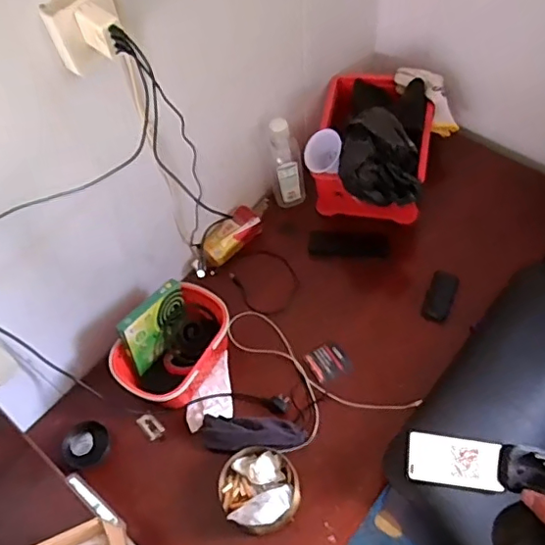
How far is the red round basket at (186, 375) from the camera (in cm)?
107.7
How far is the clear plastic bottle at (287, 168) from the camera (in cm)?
119.6
